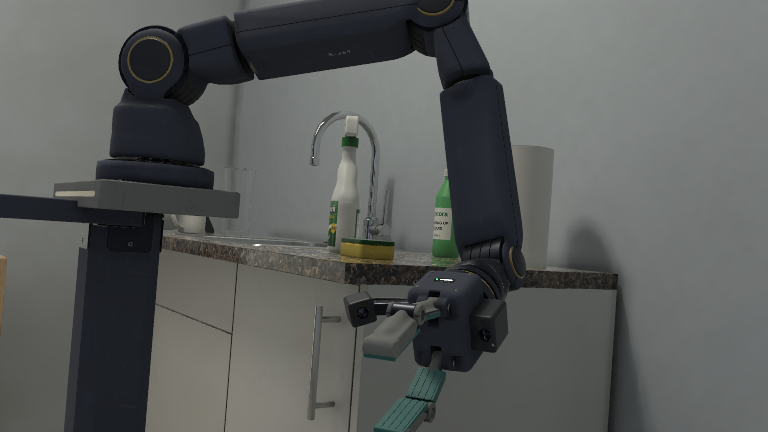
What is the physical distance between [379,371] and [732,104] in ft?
2.45

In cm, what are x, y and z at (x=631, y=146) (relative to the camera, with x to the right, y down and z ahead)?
(47.5, -13.3, 135.3)

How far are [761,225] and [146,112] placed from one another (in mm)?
955

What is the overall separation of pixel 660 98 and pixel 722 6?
0.18 m

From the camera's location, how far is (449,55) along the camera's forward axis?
0.74m

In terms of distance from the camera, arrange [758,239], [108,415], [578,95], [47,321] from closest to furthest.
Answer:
[108,415]
[758,239]
[578,95]
[47,321]

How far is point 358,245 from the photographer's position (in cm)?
117.4

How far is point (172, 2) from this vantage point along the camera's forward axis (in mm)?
2752

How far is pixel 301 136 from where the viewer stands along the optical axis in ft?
8.00

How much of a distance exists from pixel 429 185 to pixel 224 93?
4.463ft

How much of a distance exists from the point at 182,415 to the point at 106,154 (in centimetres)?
137.8

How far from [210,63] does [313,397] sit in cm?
51.6

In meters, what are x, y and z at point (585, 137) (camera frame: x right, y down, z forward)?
(0.413, -0.161, 1.444)

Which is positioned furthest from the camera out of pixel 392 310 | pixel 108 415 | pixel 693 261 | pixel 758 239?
pixel 693 261

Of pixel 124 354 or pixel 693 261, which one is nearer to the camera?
pixel 124 354

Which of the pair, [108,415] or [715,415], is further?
[715,415]

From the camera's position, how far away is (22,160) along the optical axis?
2461 mm

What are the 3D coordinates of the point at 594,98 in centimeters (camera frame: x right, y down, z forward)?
(42.8, -23.9, 143.3)

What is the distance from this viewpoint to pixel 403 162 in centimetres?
194.6

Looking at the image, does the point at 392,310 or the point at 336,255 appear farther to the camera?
the point at 336,255

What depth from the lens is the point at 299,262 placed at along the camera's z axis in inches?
43.48

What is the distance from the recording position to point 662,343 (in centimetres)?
127.0

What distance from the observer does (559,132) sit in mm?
1501
